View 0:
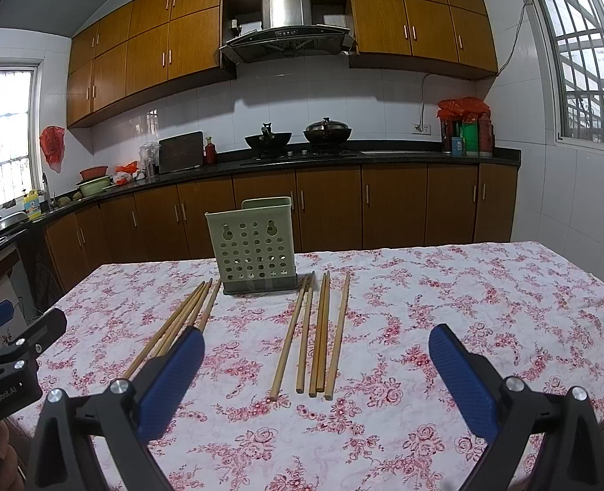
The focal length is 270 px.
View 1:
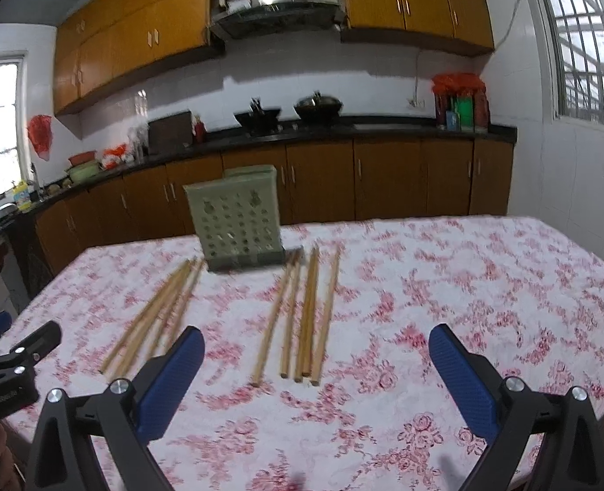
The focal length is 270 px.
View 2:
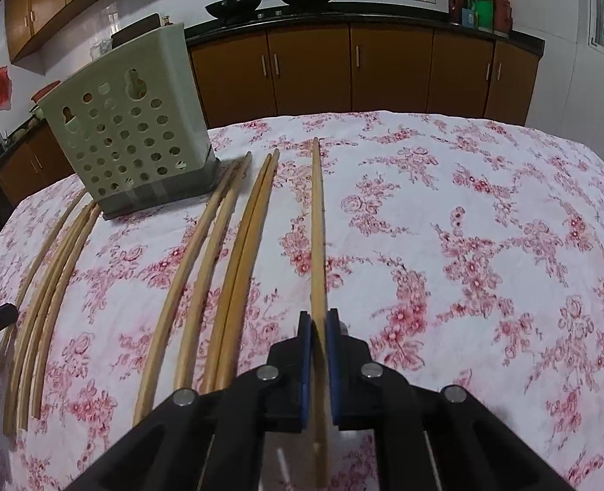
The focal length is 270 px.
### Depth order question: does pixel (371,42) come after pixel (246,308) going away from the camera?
yes

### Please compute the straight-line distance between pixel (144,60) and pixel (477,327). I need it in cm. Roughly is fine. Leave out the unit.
25

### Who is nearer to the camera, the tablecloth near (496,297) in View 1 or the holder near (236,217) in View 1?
tablecloth

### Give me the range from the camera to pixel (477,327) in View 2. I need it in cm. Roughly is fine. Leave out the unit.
11

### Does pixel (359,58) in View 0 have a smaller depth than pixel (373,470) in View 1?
no

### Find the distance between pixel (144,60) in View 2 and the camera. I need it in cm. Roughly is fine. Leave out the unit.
12

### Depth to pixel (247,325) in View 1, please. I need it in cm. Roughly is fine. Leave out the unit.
30

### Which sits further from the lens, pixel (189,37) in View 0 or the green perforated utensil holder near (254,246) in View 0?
pixel (189,37) in View 0

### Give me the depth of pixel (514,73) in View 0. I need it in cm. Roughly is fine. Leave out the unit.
113

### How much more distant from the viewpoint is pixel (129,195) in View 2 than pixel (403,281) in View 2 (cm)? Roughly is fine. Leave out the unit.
7

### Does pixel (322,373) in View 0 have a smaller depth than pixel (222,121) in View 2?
yes

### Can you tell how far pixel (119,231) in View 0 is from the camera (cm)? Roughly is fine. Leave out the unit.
166

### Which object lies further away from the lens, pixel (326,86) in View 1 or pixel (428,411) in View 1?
pixel (326,86) in View 1

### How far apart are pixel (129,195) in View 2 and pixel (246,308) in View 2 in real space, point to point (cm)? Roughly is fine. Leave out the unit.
16

